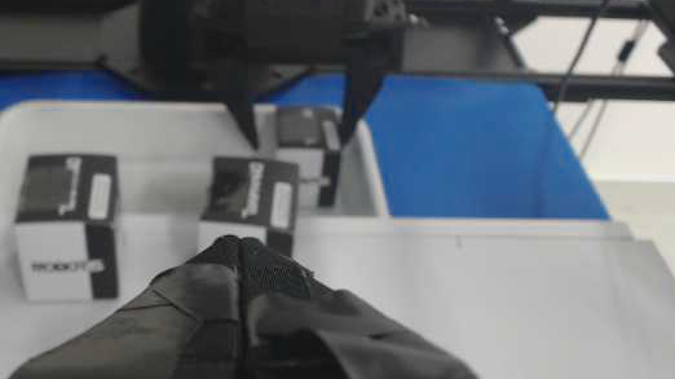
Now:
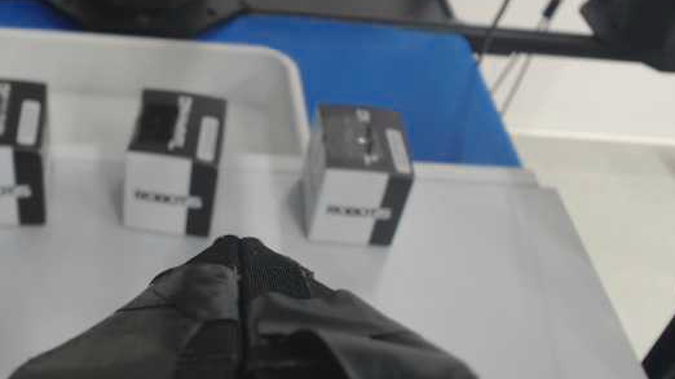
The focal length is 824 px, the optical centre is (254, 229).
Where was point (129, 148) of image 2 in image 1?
[202, 218]
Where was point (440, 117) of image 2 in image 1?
[518, 169]
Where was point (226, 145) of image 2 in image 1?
[301, 211]
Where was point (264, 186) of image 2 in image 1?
[340, 251]
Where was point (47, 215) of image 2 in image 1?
[120, 288]
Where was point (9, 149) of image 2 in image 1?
[81, 224]
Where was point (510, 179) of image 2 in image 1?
[599, 232]
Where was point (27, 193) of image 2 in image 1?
[100, 267]
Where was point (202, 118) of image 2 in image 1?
[274, 184]
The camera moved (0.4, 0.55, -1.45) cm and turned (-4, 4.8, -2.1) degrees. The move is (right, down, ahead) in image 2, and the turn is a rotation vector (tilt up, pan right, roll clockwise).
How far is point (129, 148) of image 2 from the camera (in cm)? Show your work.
Same point in image 1: (202, 218)
Lens distortion: small
Without the rotation = (202, 218) rotated by (4, -4.8, 2.1) degrees = (133, 157)
Parallax in y = 157 − 148 = 9 px, too small to triangulate
Depth ≈ 40.6 cm
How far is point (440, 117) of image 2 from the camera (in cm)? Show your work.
Same point in image 1: (518, 169)
Lens distortion: small
Without the rotation = (518, 169) rotated by (4, -4.8, 2.1) degrees = (448, 121)
Parallax in x = 448 − 440 = 8 px, too small to triangulate
Depth ≈ 67.0 cm
